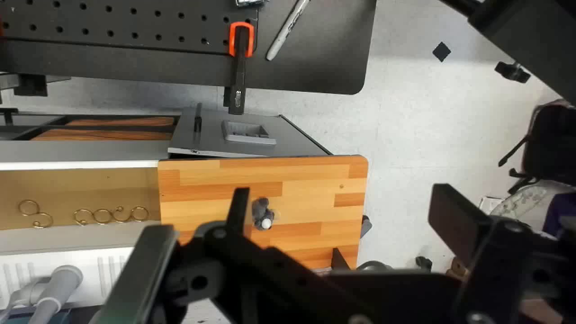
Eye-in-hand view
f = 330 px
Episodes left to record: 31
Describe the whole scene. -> A dark perforated surface at the top holds an orange and black tool and a pen or marker, with a striped wooden panel below it and black gripper parts at the bottom. On the left, gold-coloured rings lie in an open, drawer-like space above a white ribbed area with grey pipe-like parts. The pale floor on the right has a few dark items on it and a black bag-like object near the edge.
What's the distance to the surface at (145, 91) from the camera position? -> Somewhere near 1065 mm.
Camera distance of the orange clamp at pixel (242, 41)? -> It's about 398 mm away.
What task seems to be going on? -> The gripper seems to be reaching toward a small grey and black object on the wooden panel, though the exact task isn't clear.
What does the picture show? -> A wrist or gripper camera looks down on a workspace with a striped wooden panel, a dark perforated surface, an orange and black tool, and some gold-coloured rings.
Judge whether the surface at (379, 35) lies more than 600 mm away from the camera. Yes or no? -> yes
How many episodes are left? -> 31 episodes
